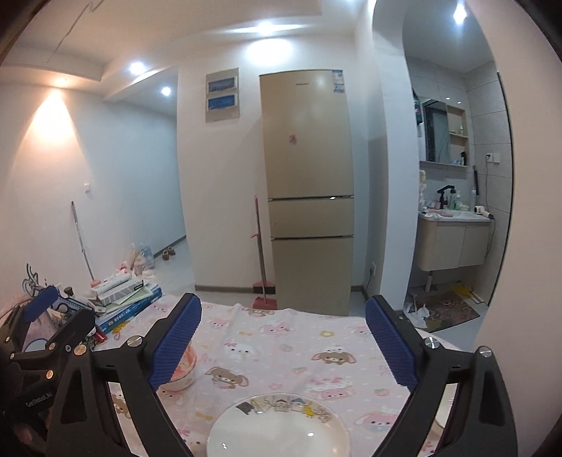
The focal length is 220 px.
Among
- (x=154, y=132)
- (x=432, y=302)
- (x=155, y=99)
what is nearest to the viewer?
(x=432, y=302)

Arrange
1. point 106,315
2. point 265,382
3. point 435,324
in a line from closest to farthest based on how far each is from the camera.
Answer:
point 265,382
point 106,315
point 435,324

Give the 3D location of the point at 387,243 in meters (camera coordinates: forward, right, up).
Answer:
(1.368, 0.725, -0.101)

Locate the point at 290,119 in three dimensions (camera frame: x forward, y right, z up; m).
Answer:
(1.186, 0.054, 0.647)

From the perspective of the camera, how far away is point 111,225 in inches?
85.24

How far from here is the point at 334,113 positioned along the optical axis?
45.16 inches

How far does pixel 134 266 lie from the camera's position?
246.0cm

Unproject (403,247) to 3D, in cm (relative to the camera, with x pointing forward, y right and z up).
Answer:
(135.7, 85.2, -12.7)

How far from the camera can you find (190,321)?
0.300 feet

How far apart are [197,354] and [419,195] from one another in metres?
1.523

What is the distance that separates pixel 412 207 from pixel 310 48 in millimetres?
1594

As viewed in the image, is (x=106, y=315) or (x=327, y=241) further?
(x=327, y=241)

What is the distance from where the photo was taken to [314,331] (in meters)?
0.508

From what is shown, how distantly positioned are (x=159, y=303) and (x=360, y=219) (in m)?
1.623

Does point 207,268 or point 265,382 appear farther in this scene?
point 207,268

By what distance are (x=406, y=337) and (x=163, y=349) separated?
9.6 cm

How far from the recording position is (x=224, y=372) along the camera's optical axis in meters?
0.378

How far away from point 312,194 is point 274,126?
1.544 ft

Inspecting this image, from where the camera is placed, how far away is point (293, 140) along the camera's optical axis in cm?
121.9

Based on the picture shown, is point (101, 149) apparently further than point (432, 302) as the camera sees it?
Yes

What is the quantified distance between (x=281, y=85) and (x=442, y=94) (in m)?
1.615

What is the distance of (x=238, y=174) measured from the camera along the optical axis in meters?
1.796

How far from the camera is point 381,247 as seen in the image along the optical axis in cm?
146.6
